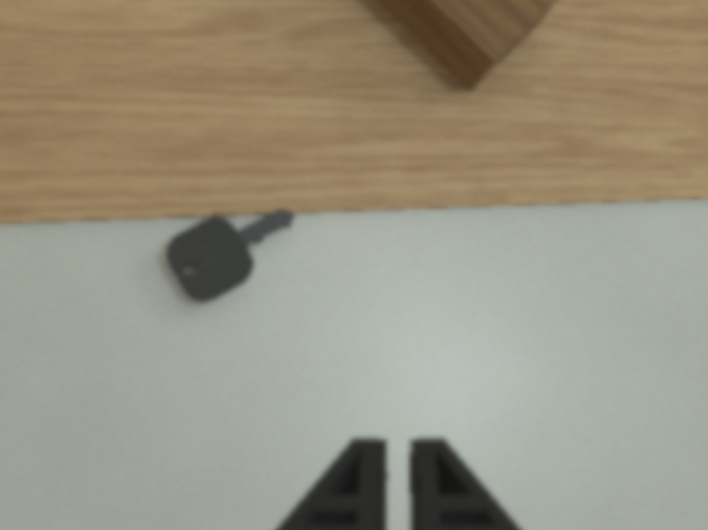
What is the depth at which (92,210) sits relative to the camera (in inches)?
11.67

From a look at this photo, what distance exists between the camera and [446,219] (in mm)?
325

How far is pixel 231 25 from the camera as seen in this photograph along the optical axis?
1.057 ft

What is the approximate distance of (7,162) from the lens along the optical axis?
0.966 ft

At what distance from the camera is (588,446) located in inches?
12.40

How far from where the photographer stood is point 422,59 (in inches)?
13.19

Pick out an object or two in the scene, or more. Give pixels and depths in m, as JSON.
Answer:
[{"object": "key", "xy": [219, 252], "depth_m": 0.298}]
